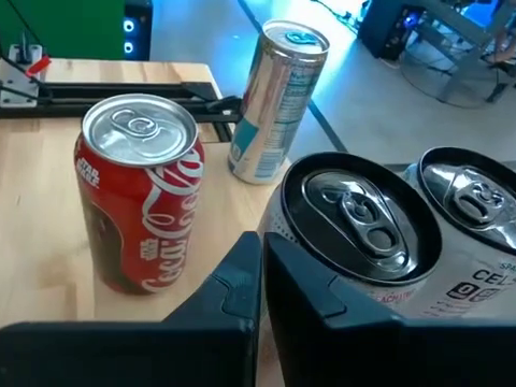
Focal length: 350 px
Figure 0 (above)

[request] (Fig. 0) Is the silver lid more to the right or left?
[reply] Left
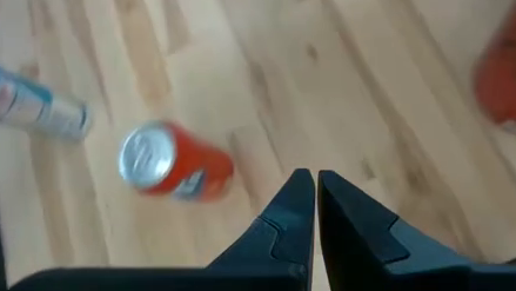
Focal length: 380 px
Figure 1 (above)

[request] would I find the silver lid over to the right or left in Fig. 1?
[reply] Left
